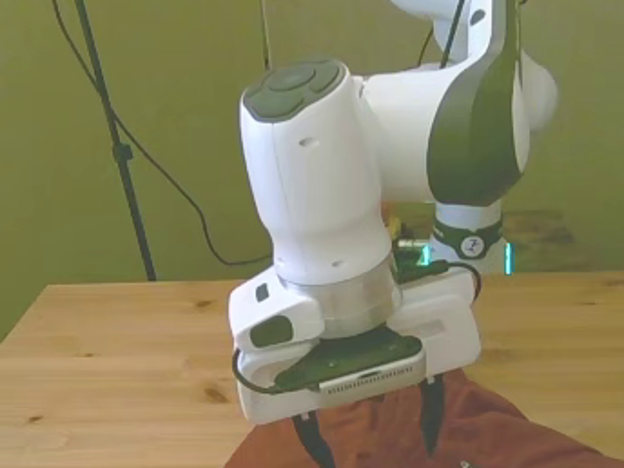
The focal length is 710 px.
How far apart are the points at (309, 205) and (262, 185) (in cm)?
3.5
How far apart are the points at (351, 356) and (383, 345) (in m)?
0.03
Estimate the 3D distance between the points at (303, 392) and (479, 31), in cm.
30.7
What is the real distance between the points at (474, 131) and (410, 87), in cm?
6.2
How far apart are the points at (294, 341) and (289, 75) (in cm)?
18.7
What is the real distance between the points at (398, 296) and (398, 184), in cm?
8.4
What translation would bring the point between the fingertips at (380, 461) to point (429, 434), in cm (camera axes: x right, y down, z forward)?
4.3, -2.8, -2.1
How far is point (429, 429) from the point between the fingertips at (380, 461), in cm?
5.9
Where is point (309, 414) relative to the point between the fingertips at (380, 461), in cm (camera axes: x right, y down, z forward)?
-6.0, -5.0, -6.0
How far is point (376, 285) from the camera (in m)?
0.50
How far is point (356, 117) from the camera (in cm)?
45.0
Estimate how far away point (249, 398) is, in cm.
55.4
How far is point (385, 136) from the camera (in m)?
0.50
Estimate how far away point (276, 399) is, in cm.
56.4
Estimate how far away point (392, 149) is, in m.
0.50
